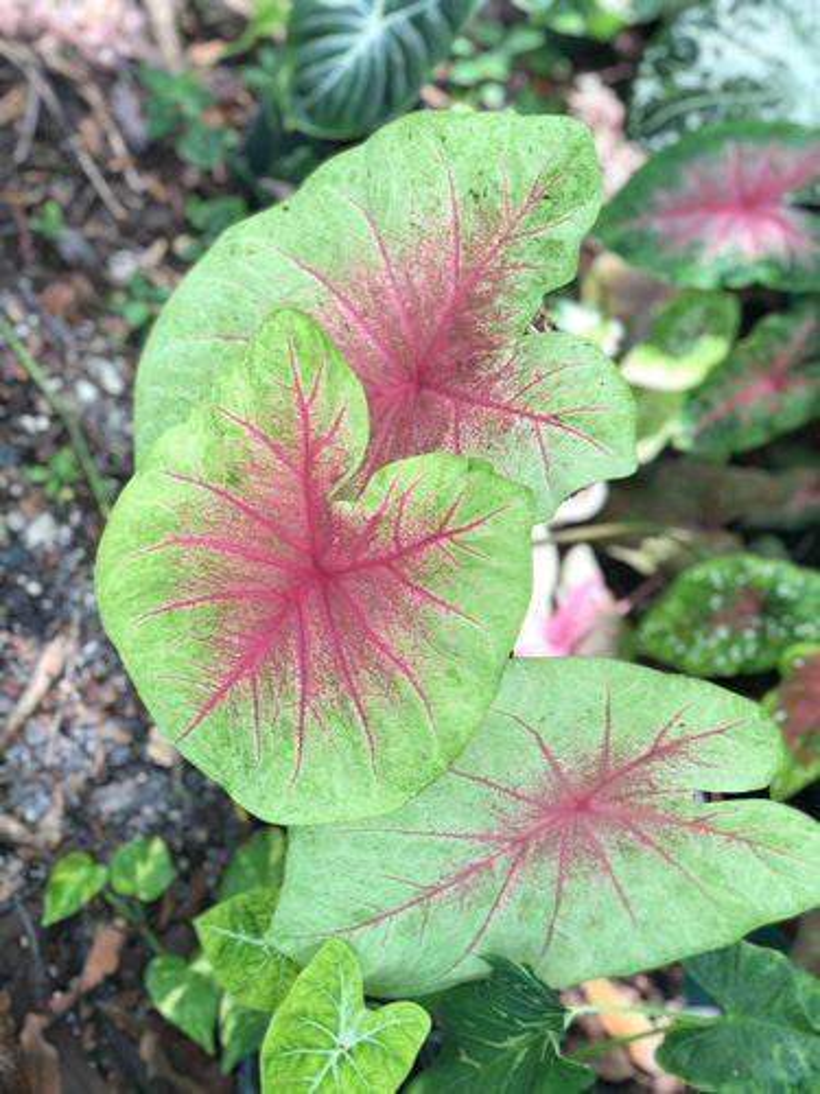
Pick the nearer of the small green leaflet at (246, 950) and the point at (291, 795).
Looks like the point at (291, 795).
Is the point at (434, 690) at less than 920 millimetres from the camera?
yep
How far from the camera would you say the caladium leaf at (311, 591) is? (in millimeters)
It's 581 millimetres away.
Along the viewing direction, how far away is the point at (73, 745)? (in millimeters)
Roughly 788 millimetres.
